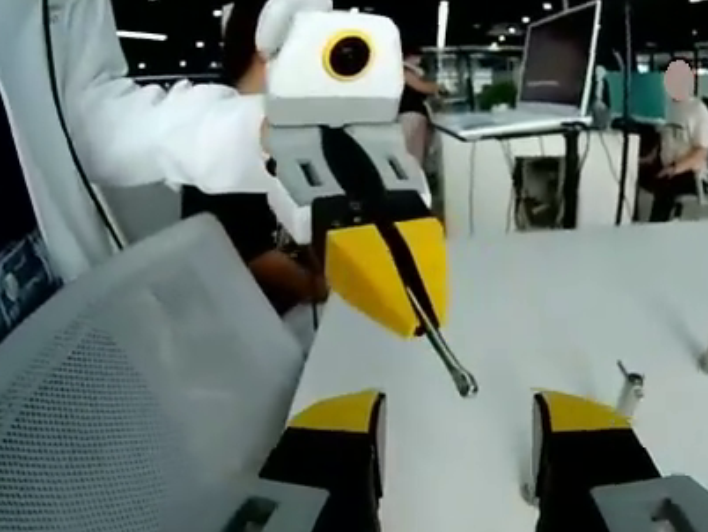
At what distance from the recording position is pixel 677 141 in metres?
1.40

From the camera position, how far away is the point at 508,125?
22.60 inches

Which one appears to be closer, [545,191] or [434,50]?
[545,191]

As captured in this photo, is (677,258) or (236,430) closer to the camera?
(236,430)

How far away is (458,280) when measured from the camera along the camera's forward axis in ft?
1.50

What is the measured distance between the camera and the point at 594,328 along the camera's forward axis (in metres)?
0.32

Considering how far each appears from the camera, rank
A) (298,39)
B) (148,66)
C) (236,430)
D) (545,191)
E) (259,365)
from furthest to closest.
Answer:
(148,66), (545,191), (259,365), (236,430), (298,39)

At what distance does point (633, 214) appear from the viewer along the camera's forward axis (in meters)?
1.81

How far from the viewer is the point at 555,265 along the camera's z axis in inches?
17.74

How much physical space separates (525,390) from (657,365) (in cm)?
13.0

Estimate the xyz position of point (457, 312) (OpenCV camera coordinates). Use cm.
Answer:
(11.1, 5.2, 39.6)

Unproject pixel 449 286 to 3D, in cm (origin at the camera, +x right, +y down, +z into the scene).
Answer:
(11.7, 2.6, 44.9)

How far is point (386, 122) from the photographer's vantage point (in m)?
0.21

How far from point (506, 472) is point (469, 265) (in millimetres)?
322

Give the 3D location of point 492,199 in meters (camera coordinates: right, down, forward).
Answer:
(0.753, -0.361, 1.924)

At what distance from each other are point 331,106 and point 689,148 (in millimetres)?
2229

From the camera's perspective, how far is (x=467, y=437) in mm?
244

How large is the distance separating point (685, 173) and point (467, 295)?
6.870ft

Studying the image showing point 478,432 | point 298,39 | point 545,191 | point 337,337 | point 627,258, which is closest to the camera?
point 298,39

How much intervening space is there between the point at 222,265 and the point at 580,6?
78.0cm

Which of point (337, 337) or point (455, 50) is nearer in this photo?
point (337, 337)

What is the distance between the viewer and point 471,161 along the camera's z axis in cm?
186.8

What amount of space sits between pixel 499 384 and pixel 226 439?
228mm
